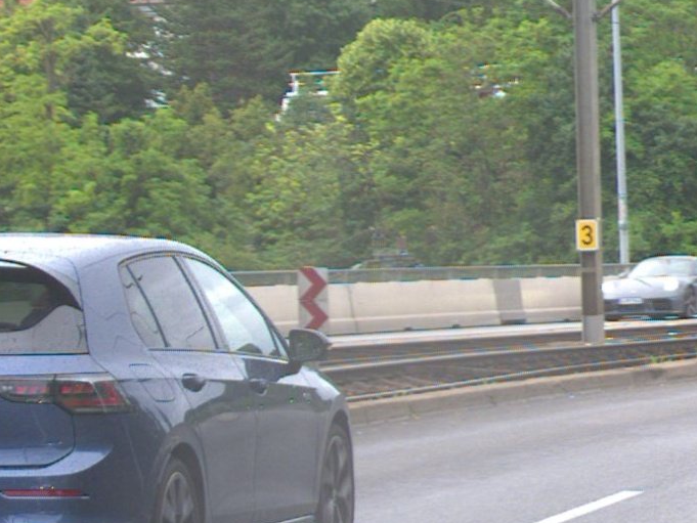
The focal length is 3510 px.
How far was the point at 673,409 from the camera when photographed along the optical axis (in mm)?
28090

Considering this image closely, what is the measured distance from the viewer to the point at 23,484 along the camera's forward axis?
38.1 feet

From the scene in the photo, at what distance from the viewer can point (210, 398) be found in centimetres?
1280

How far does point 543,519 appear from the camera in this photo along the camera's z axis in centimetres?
1824

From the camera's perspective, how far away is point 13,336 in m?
11.8

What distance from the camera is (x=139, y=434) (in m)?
12.0
